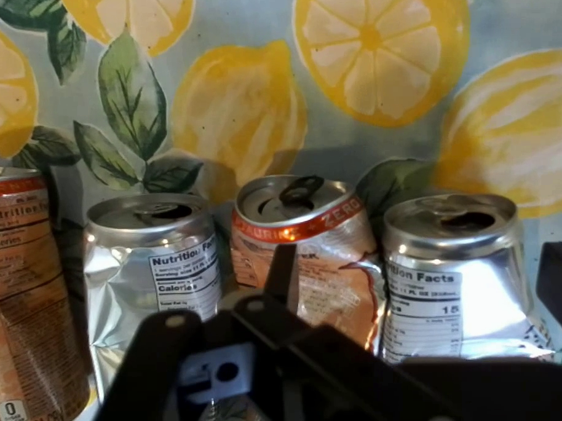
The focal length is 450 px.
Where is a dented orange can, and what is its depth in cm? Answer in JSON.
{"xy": [334, 279], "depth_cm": 19.6}
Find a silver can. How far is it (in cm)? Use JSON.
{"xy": [474, 286], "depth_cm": 17.3}
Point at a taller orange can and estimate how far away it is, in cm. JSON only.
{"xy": [8, 286], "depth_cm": 23.1}
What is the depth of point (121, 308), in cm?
21.2
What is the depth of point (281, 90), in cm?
21.7
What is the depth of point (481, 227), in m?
0.172
